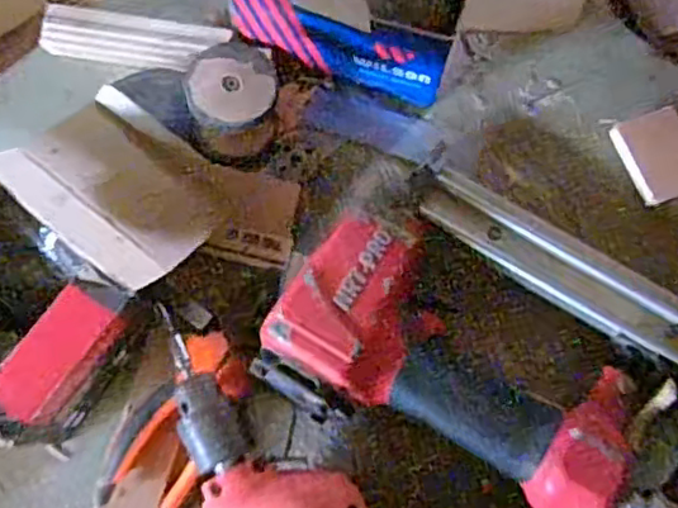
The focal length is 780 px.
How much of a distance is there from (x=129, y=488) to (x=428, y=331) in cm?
18.3

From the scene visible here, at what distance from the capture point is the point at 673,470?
0.416 meters

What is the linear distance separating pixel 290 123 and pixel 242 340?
140 mm

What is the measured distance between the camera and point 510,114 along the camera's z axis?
1.631 feet

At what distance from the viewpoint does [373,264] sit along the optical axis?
420 mm

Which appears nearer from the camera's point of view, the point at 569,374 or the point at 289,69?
the point at 569,374

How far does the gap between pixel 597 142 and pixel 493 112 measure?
2.73 inches

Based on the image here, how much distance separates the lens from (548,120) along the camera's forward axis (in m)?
0.499

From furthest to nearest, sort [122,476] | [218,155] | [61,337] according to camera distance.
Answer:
[218,155]
[122,476]
[61,337]

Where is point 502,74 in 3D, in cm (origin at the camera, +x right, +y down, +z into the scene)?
(10.6, -11.6, 49.5)

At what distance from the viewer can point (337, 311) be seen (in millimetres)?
407

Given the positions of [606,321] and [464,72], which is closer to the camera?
[606,321]

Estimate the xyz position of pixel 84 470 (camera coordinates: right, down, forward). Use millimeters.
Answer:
(-141, 119, 449)

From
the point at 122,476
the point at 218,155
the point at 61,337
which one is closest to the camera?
the point at 61,337

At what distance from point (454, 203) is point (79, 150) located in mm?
219

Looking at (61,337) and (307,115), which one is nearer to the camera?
(61,337)

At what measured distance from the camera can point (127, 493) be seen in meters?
0.440

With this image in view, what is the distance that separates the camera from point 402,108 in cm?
50.1

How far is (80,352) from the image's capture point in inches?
15.32

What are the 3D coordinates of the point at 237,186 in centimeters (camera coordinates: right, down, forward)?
(-6.1, -4.1, 47.2)

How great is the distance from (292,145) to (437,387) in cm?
17.6

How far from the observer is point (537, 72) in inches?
19.55

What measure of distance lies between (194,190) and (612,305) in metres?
0.250
